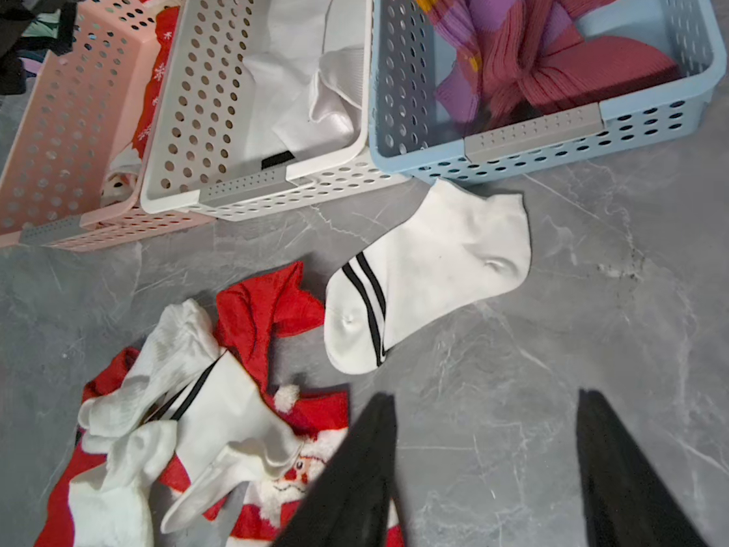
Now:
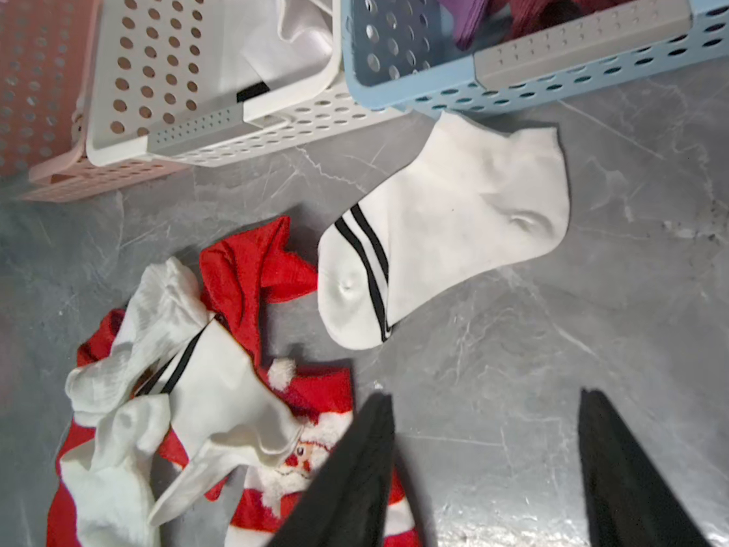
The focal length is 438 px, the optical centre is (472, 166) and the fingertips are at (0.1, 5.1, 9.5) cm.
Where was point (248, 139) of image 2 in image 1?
[276, 197]
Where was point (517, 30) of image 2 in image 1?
[494, 123]
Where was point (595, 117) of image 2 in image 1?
[550, 187]
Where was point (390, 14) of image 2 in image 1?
[401, 106]
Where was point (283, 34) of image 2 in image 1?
[313, 116]
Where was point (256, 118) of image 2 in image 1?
[294, 178]
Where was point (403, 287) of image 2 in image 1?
[397, 319]
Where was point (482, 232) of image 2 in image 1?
[463, 273]
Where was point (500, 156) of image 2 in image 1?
[479, 215]
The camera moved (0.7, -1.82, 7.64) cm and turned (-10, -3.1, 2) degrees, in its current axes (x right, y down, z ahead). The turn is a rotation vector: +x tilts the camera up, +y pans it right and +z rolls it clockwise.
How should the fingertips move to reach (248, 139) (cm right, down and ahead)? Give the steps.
Match in image 1: (276, 197)
Lens distortion: small
With the camera's turn undone = (276, 197) rotated by (10, 3.1, -2) degrees = (303, 127)
Parallax in x = 303 - 248 = 55 px
Pixels from centre = 303 - 472 = -169 px
Depth = (focal length · move right - pixels from centre · move ahead) / parallax = (438 · 0.7 - (-169) · 7.64) / 55 = (306.6 - (-1291.16)) / 55 = 1597.76 / 55 = 29.1 cm
Right of the camera = (x - centre x) · depth / focal length = (248 - 472) · 29.1 / 438 = -14.9 cm
Down from the camera = (y - centre y) · depth / focal length = (139 - 166) · 29.1 / 438 = -1.8 cm
From the fingertips = (right, down, depth) - fingertips = (-14.9, -1.8, 29.1) - (0.1, 5.1, 9.5) = (-15.0, -6.9, 19.6) cm
If I closed now, would that point be between the fingertips? no
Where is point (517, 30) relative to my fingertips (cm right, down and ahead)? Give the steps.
Match in image 1: (494, 123)
Lens distortion: small, but non-square pixels can throw off triangulation
Depth ≈ 21.9 cm
Right of the camera ≈ 2.3 cm
Down from the camera ≈ -6.3 cm
From the fingertips = (right, down, depth) - fingertips = (2.3, -6.3, 21.9) - (0.1, 5.1, 9.5) = (2.2, -11.4, 12.4) cm
If I closed now, would that point be between the fingertips? no
